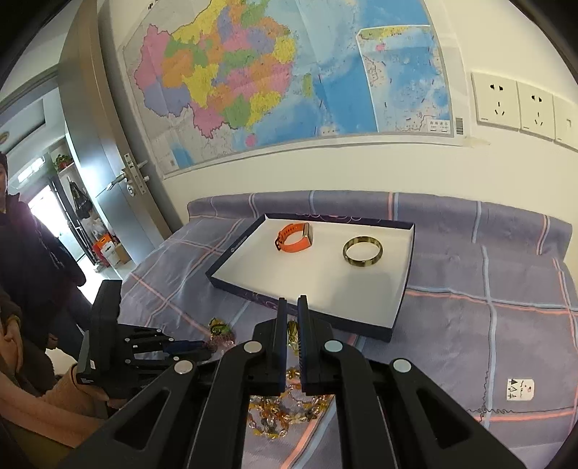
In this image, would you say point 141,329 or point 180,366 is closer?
point 180,366

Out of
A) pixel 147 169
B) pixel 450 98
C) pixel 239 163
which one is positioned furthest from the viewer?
pixel 147 169

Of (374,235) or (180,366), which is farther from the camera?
(374,235)

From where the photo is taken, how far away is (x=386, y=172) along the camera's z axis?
0.356 metres

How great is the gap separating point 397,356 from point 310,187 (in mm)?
369

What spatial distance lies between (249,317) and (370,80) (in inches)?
16.17

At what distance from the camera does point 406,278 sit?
0.772 feet

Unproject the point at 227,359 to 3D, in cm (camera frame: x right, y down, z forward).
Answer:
(-2.2, 3.9, 7.0)

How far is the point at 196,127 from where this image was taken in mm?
500

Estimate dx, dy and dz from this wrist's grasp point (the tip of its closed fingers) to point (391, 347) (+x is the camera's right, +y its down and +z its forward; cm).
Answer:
(10.8, 6.9, 7.5)

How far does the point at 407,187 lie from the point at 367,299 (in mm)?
227

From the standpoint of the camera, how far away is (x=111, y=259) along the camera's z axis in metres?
2.372

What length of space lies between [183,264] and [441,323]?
48.0 cm

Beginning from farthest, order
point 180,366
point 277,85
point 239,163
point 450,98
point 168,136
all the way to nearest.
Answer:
point 168,136 > point 239,163 > point 277,85 > point 450,98 > point 180,366

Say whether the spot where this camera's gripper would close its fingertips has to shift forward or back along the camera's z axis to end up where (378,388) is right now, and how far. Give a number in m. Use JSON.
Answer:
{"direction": "back", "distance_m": 0.067}

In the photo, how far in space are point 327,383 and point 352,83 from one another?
0.393 metres

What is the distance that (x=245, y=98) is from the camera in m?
0.383

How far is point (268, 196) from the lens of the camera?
0.513 meters

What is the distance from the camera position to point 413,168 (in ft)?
1.062

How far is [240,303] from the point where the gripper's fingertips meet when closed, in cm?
21.2

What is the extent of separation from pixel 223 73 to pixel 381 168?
0.390 m

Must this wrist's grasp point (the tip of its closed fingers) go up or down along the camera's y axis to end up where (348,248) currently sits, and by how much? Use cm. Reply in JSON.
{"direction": "up", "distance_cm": 3.8}

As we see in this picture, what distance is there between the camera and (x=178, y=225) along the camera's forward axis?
0.901 m

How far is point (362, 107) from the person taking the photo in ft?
0.983

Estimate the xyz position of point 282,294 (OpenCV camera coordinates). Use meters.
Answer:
(-0.011, 0.064, 0.311)

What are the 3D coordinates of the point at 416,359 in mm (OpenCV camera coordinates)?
(131, 114, 182)

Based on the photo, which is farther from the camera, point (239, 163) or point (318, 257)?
point (239, 163)
